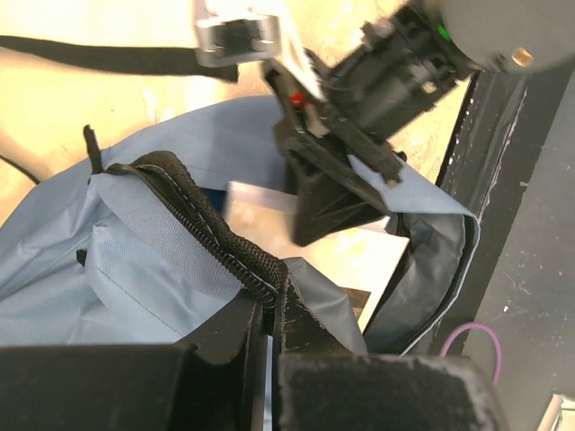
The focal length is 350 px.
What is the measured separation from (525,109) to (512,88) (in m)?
0.03

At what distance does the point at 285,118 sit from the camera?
0.19 metres

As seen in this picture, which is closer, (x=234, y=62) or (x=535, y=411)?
(x=234, y=62)

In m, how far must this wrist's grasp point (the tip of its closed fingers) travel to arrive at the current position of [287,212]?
0.14

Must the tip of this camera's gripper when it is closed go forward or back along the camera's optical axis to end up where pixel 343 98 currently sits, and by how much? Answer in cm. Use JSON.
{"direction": "forward", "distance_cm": 4.9}

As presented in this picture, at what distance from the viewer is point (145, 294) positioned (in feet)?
0.85

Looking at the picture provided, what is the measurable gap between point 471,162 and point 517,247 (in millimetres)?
131

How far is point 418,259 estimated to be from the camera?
34.5cm

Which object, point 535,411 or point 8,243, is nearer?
point 8,243

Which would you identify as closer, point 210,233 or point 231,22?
point 210,233

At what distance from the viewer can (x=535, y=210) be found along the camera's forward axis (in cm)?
44.1

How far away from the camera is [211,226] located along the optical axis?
4.88 inches

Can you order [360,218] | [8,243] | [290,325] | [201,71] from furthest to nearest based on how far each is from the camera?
[201,71] > [8,243] > [360,218] > [290,325]

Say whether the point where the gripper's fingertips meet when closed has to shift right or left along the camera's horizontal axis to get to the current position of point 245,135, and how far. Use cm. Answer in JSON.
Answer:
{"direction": "left", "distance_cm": 3.8}

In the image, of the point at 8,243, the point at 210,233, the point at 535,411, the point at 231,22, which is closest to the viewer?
the point at 210,233

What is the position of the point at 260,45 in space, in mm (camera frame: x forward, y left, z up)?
(167, 16, 83)

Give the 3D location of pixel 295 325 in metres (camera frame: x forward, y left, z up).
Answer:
(0.086, 0.000, -0.026)

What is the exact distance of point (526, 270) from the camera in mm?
455

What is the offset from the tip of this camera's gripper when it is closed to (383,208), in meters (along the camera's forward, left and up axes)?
(0.087, -0.069, 0.031)

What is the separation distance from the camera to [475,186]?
42.1cm

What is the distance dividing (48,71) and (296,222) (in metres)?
0.28

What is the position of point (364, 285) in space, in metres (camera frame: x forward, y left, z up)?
(0.321, -0.065, -0.062)

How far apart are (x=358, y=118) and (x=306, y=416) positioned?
19.1 centimetres

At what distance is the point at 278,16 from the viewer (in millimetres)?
160

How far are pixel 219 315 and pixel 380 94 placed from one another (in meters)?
0.15

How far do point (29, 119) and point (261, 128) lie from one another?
22.2cm

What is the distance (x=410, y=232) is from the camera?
0.35m
